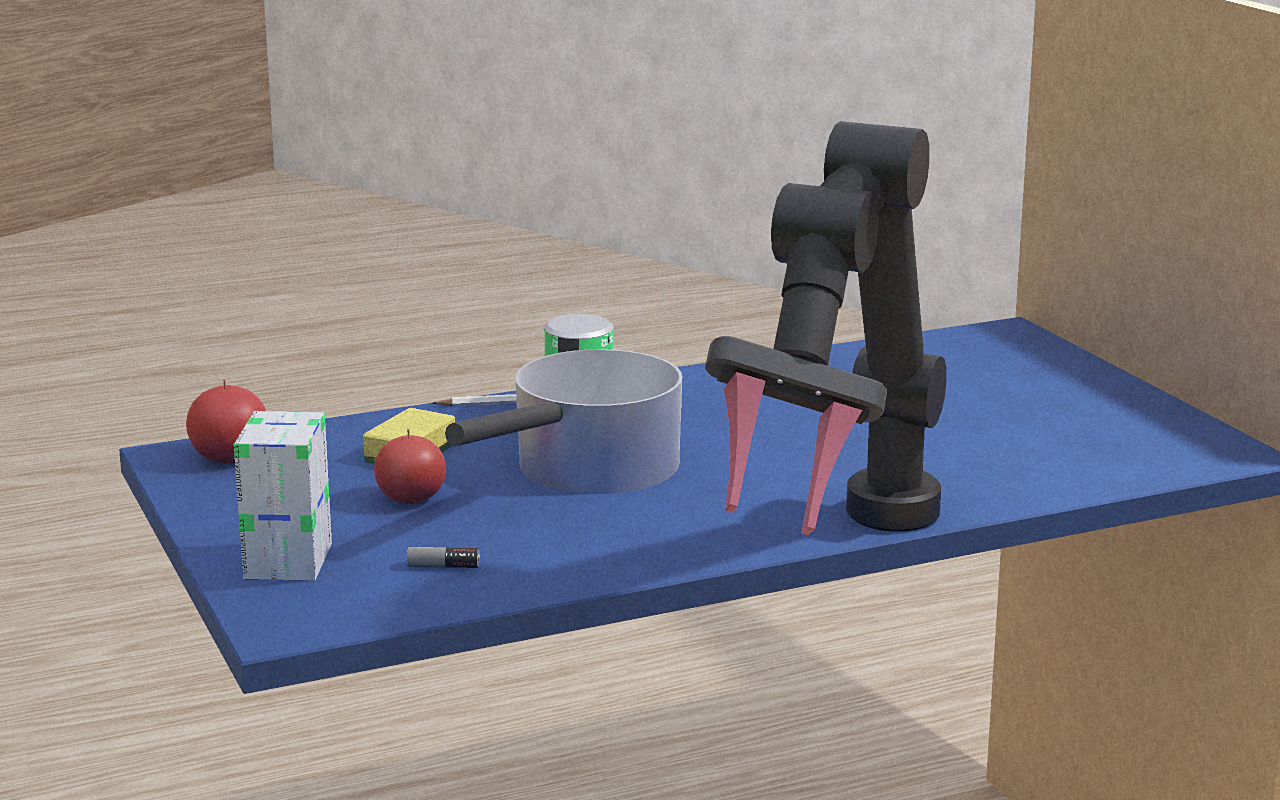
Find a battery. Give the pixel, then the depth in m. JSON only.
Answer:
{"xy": [443, 557], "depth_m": 1.984}

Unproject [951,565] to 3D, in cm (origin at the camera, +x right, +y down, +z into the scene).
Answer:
(51.4, 27.3, 357.4)

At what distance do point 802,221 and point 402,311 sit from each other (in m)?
3.077

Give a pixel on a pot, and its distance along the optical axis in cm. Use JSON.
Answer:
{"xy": [590, 432], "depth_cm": 213.3}

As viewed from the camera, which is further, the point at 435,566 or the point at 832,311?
the point at 435,566

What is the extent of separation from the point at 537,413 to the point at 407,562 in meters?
0.208

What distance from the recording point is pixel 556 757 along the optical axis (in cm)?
298.3

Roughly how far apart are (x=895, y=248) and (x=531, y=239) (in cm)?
350.8

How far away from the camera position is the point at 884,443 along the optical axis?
205.9cm

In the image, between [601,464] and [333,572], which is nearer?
[333,572]

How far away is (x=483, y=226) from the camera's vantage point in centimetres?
549.8

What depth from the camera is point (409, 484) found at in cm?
210.1

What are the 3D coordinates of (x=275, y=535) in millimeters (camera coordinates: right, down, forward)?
(-329, 122, 1952)

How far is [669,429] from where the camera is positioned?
7.134 feet

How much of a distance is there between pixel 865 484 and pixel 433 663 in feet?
4.297

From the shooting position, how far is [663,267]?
5.161 m

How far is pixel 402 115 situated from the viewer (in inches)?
222.63

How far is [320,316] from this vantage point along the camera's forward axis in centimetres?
481.1

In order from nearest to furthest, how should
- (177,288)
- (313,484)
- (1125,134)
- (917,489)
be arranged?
(313,484) → (917,489) → (1125,134) → (177,288)
